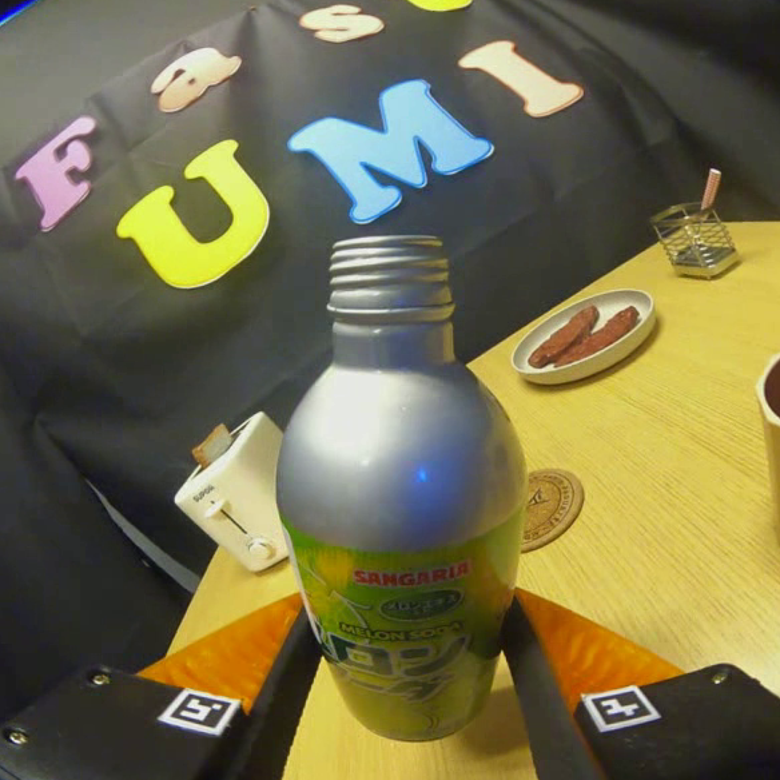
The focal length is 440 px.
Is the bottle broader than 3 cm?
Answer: Yep.
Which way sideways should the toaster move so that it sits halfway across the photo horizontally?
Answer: Right.
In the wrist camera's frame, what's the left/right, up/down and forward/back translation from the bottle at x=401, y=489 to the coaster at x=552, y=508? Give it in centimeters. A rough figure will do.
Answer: Right: 10 cm, down: 6 cm, forward: 23 cm.
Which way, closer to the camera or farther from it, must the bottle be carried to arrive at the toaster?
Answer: Farther.
